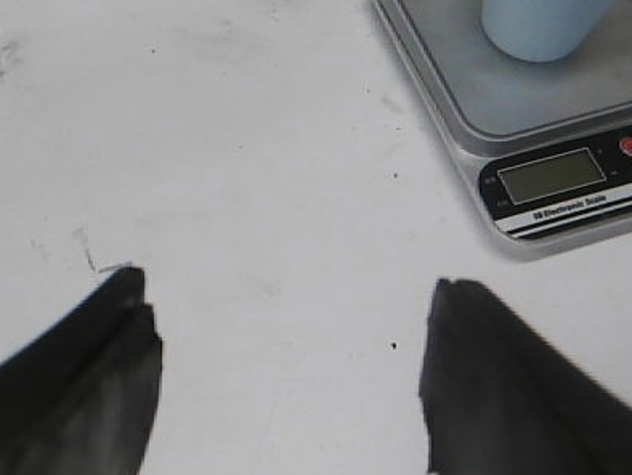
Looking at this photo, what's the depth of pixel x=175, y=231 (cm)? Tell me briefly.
Somewhere near 40.9 cm.
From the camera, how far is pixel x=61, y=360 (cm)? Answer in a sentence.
It's roughly 9.2 cm from the lens.
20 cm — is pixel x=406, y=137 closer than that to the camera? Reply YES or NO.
NO
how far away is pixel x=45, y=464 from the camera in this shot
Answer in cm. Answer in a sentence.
I'd estimate 8.0 cm.
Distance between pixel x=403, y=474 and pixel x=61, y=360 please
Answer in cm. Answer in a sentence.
It's about 29.4 cm.
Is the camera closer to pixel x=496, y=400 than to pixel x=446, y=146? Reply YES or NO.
YES
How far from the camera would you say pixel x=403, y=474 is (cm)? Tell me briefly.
Approximately 36.4 cm.
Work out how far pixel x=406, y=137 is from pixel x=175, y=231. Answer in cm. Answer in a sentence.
I get 14.0 cm.
